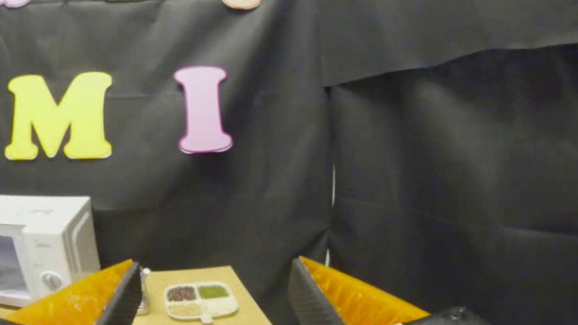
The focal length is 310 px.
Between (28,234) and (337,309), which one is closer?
(337,309)

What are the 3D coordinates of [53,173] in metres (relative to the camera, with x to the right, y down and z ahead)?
(-0.687, 0.049, 0.696)

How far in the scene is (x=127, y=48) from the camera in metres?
0.79

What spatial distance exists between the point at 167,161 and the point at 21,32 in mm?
705

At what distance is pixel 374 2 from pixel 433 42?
27.6 centimetres

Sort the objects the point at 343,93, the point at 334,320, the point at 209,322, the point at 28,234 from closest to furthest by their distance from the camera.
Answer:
1. the point at 334,320
2. the point at 28,234
3. the point at 209,322
4. the point at 343,93

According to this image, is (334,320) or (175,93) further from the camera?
(175,93)

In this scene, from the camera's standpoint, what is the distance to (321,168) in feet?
3.60

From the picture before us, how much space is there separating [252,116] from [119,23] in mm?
575

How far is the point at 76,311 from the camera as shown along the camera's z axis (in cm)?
8.0

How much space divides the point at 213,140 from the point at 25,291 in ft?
2.38

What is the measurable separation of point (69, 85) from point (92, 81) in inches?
2.94

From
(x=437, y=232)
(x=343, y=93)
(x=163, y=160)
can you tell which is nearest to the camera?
(x=437, y=232)

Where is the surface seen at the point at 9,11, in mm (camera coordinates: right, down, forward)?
(-864, -572, 539)

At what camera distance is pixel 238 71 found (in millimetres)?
936

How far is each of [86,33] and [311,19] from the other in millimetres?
824

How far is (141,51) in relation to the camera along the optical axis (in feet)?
2.66

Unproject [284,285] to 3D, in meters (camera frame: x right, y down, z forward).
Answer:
(0.012, 0.547, 1.107)

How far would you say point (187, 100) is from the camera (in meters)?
0.87

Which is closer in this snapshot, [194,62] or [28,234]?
[28,234]

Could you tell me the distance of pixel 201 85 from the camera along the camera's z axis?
0.89 meters

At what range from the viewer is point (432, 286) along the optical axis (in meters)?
0.72

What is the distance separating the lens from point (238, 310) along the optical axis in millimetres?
591
